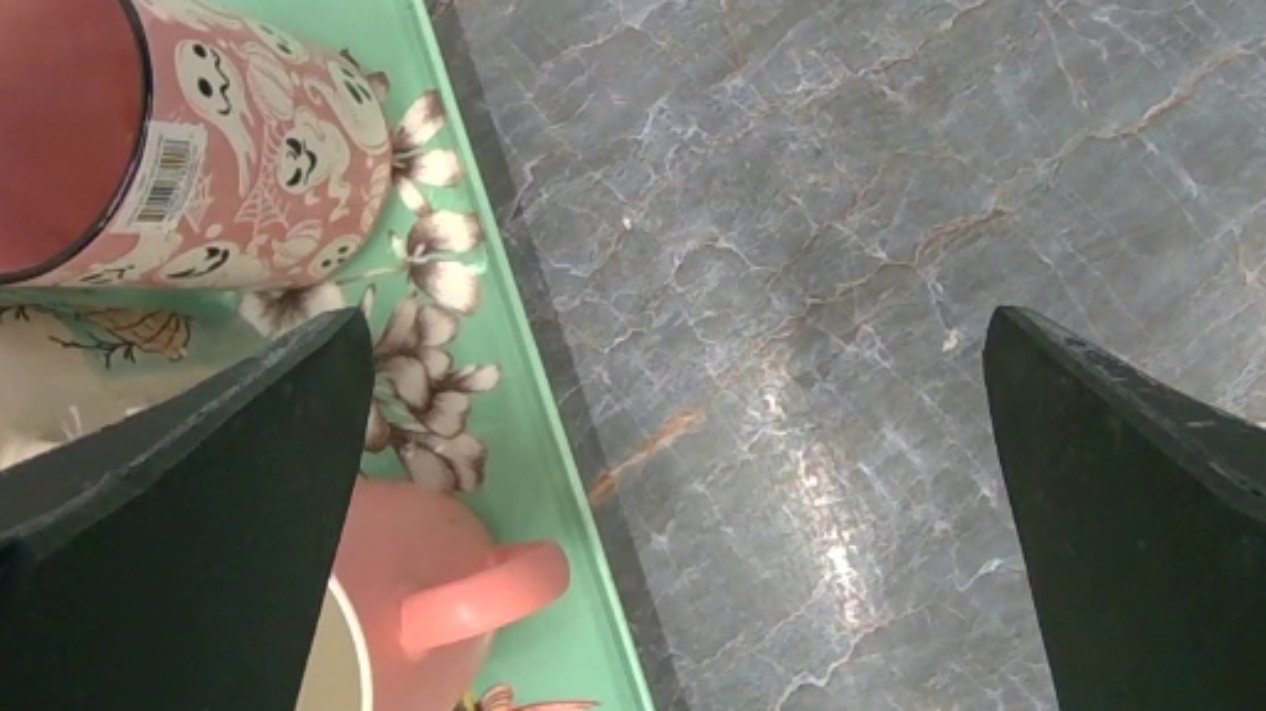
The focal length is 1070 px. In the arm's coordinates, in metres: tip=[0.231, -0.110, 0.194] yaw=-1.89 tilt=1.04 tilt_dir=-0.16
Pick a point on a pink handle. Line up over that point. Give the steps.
Pink handle: at (475, 606)
Where the gripper would land: (839, 345)
Offset right in the image ≈ -0.074 m
Offset up in the image ≈ -0.059 m
Image right, in the arm's axes = (cos(yaw), sin(yaw)) = (cos(-1.89), sin(-1.89)) = (-0.314, -0.949)
Image up, in the arm's axes = (-sin(yaw), cos(yaw)) = (0.949, -0.314)
Move = offset right * image right + offset up * image up = -0.074 * (-0.314, -0.949) + (-0.059) * (0.949, -0.314) = (-0.033, 0.089) m
New position = tip + move = (0.231, -0.110) + (-0.033, 0.089) = (0.198, -0.021) m
Distance to move = sqrt((-0.033)^2 + 0.089^2) = 0.095 m
Already lined up (within 0.02 m)? 0.095 >= 0.02, so no
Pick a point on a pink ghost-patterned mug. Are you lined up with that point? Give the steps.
Pink ghost-patterned mug: at (102, 65)
Where the gripper would land: (839, 345)
Offset right in the image ≈ -0.187 m
Offset up in the image ≈ 0.077 m
Image right, in the arm's axes = (cos(yaw), sin(yaw)) = (cos(-1.89), sin(-1.89)) = (-0.314, -0.949)
Image up, in the arm's axes = (-sin(yaw), cos(yaw)) = (0.949, -0.314)
Move = offset right * image right + offset up * image up = -0.187 * (-0.314, -0.949) + 0.077 * (0.949, -0.314) = (0.132, 0.153) m
New position = tip + move = (0.231, -0.110) + (0.132, 0.153) = (0.363, 0.043) m
Distance to move = sqrt(0.132^2 + 0.153^2) = 0.202 m
Lined up (within 0.02 m)? 0.202 >= 0.02, so no
